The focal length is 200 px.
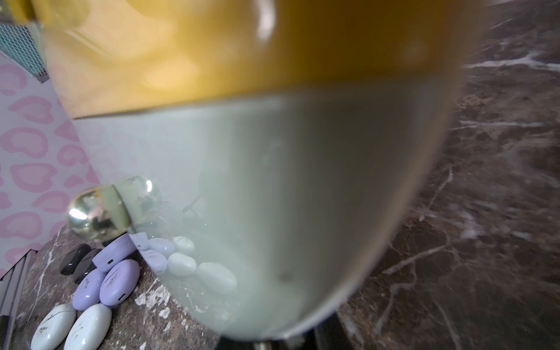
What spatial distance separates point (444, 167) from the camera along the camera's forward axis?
16.1cm

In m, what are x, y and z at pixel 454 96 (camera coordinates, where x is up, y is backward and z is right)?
(0.076, -0.202, 0.183)

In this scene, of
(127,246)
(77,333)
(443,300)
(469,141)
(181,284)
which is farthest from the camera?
(127,246)

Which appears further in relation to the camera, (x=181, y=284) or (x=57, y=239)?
(x=57, y=239)

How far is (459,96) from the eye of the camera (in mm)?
200

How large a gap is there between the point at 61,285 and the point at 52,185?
1.247 ft

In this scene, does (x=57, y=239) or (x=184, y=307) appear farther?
(x=57, y=239)

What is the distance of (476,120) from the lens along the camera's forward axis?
17.5cm

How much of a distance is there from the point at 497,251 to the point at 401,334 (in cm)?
7.2

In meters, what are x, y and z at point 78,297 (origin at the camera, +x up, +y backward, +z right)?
(-0.147, -0.252, -0.257)

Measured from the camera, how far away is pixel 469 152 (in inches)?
6.31

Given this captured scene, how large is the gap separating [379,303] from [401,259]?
1.24 inches

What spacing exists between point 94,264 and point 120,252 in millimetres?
59

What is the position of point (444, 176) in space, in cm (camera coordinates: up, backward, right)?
(-0.1, -15.7, 13.4)

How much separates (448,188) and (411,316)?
11.9 cm

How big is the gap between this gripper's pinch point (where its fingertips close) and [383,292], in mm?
76

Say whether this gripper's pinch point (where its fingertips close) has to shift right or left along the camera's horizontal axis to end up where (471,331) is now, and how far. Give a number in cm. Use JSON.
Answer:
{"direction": "right", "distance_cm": 9.9}

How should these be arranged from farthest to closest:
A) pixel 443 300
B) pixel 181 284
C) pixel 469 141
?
pixel 469 141 > pixel 443 300 > pixel 181 284

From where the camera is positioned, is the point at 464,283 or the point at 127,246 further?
the point at 127,246

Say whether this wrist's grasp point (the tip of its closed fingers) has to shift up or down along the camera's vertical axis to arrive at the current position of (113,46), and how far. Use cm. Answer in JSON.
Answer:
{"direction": "up", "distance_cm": 8.4}

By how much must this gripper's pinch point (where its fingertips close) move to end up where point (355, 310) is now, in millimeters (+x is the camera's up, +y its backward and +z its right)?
(-30, -30, 49)

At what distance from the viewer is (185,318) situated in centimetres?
9.1

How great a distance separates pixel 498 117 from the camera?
16.7 cm

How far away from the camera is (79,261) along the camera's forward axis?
0.314 meters

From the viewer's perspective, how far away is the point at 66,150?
531 mm

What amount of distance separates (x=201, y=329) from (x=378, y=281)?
5.59 inches

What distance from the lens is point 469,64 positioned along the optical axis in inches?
8.71
